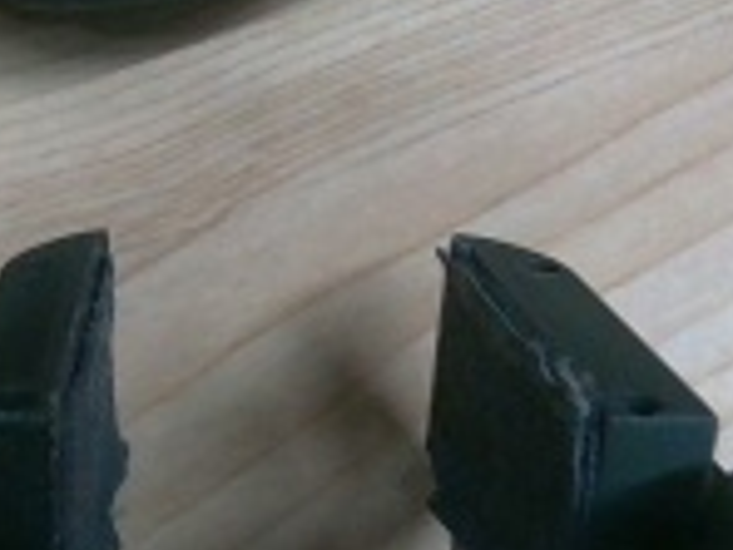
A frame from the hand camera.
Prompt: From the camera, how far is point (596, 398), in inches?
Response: 2.8in or so.

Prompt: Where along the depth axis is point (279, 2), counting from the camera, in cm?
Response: I'd estimate 13.4cm.

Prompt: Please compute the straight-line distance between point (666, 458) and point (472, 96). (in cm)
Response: It comes to 7.1cm.

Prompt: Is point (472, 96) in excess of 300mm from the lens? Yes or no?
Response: No

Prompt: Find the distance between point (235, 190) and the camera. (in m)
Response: 0.122m.

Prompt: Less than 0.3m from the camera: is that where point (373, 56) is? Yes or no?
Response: Yes

